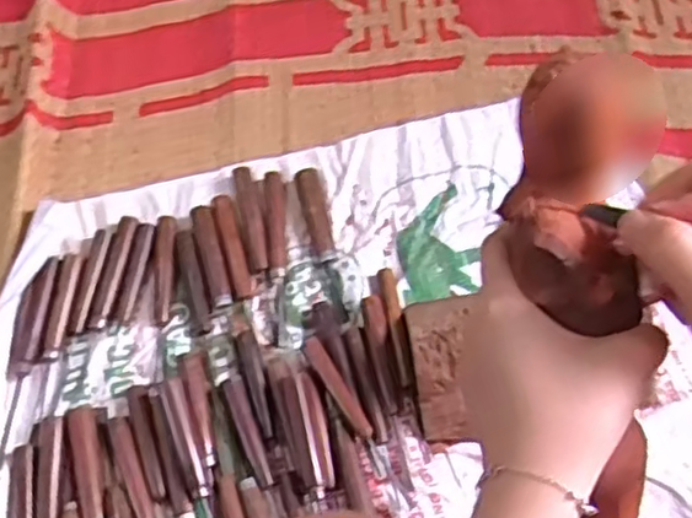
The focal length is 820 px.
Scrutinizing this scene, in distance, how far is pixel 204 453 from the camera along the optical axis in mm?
714

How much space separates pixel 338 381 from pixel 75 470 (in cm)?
24.1

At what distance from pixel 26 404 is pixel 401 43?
0.53 m

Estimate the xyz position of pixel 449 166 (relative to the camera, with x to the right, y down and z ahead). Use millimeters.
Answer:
(105, -93, 822)

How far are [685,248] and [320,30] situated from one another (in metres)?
0.69

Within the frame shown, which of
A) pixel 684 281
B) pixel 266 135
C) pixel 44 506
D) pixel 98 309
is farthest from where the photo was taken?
pixel 266 135

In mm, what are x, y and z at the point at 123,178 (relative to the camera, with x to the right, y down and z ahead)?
(-230, -83, 871)

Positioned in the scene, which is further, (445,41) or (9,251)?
(445,41)

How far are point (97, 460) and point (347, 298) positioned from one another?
0.26 m

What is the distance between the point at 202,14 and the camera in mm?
948

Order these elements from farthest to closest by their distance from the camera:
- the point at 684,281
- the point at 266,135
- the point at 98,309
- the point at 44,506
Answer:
1. the point at 266,135
2. the point at 98,309
3. the point at 44,506
4. the point at 684,281

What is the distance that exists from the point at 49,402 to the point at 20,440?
40 millimetres

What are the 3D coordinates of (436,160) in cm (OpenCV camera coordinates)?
(9.3, -10.0, 82.8)

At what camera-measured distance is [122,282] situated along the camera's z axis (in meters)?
0.80

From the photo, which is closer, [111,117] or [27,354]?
[27,354]

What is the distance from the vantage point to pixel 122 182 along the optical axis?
86.6cm

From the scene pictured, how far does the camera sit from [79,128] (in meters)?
0.90

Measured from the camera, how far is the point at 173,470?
2.329ft

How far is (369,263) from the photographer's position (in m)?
0.79

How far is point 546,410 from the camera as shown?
31.9cm

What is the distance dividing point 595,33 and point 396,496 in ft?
1.76

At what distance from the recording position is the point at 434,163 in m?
0.83

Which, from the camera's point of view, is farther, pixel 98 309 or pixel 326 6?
pixel 326 6
